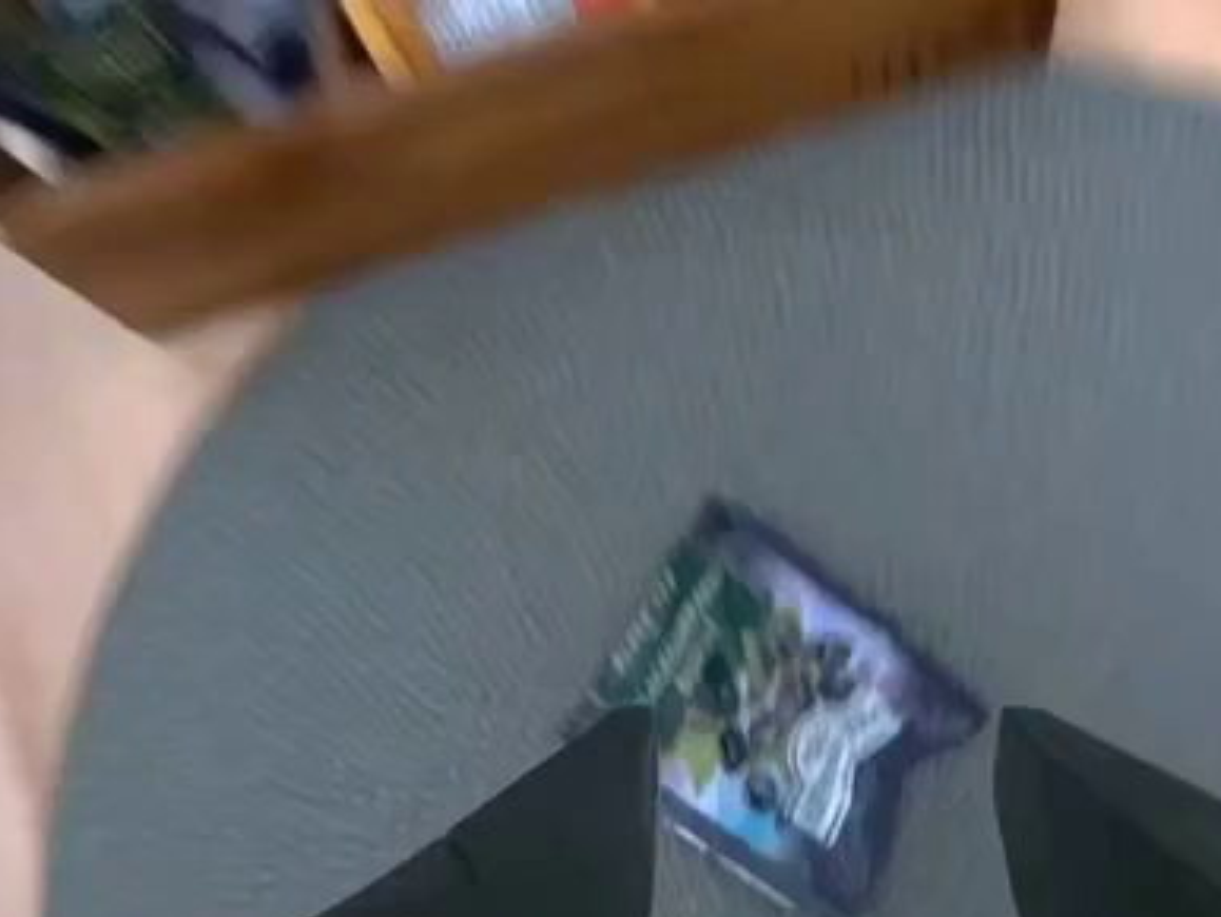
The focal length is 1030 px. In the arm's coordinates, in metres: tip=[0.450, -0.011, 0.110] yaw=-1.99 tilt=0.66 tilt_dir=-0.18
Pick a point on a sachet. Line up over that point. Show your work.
Sachet: pixel (770, 709)
Spot straight below the gripper: (886, 803)
Gap right in the image ≈ -0.022 m
Gap up in the image ≈ 0.018 m
Image right, in the arm's axes = (cos(yaw), sin(yaw)) = (cos(-1.99), sin(-1.99)) = (-0.407, -0.913)
Image up, in the arm's axes = (-sin(yaw), cos(yaw)) = (0.913, -0.407)
Move = gap right × image right + gap up × image up = -0.022 × (-0.407, -0.913) + 0.018 × (0.913, -0.407) = (0.025, 0.013) m
Goal = tip + move = (0.450, -0.011) + (0.025, 0.013) = (0.475, 0.002) m
Length of the move = √(0.025² + 0.013²) = 0.028 m
Lined up already (within 0.02 m)? 0.028 ≥ 0.02, so no
